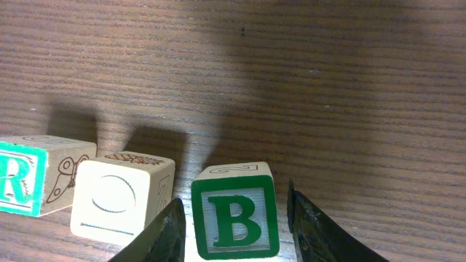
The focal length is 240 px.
**need to line up on the block at (x=231, y=188), how much each way
(Unit: metres) Digits only. Use signs: + is right and up.**
[0.001, 0.018]

**need to line up on the cube at (x=125, y=179), how much each way
(Unit: metres) Digits only. Use signs: + is right and up.**
[-0.039, 0.017]

**Depth of the block at (x=231, y=188) from the viewer, in metres? Digits only.**
0.083

